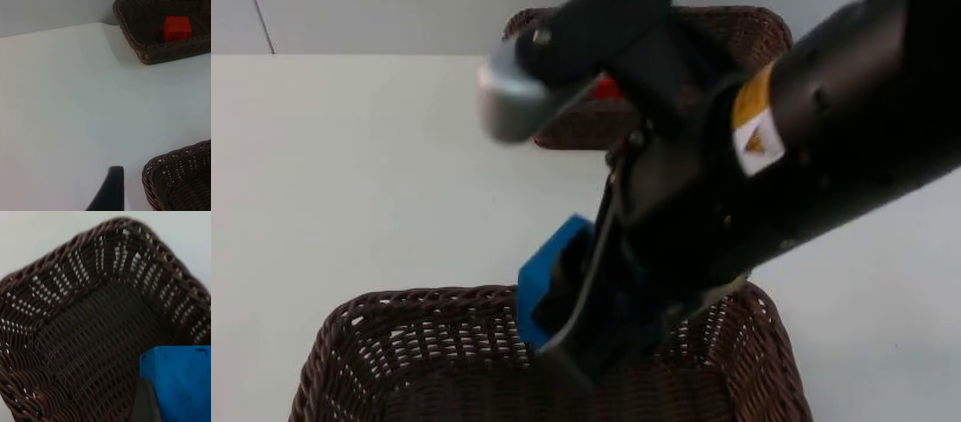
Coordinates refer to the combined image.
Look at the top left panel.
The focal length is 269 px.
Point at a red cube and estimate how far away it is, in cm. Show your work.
Position in the image: (176, 28)
Edge pixels: (163, 29), (190, 27)
Apparent span = sqrt((190 - 163)**2 + (29 - 27)**2) = 27 px
True span ~ 5.8 cm
Distance from the camera = focal length * true span / apparent span = 269 * 5.8 / 27 = 57.8 cm
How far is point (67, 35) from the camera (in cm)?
67.3
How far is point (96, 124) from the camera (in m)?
0.51
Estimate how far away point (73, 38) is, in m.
0.67
